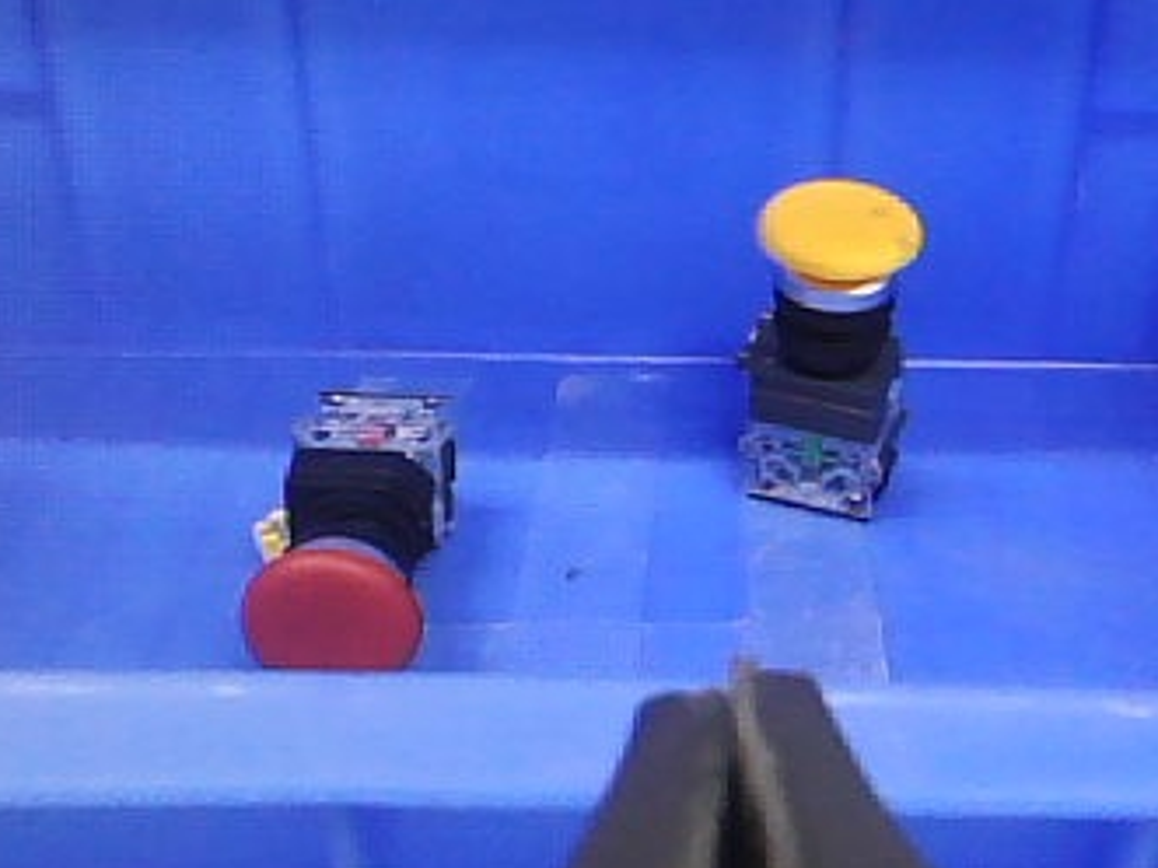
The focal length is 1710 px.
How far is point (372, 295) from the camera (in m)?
0.450
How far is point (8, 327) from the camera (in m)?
0.455
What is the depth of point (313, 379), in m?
0.450
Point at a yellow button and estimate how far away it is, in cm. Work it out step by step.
Pixel: (837, 232)
Opposite edges: (760, 232), (921, 232)
Span in the image = 921 − 760 = 161 px
Physical span ≈ 3.6 cm
Distance = focal length × physical span ÷ span in the image = 1710 × 3.6 ÷ 161 = 38.2 cm
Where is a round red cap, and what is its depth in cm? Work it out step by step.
Pixel: (341, 610)
Opposite edges: (243, 609), (421, 609)
Span in the image = 421 − 243 = 178 px
Physical span ≈ 3.5 cm
Distance = focal length × physical span ÷ span in the image = 1710 × 3.5 ÷ 178 = 33.6 cm
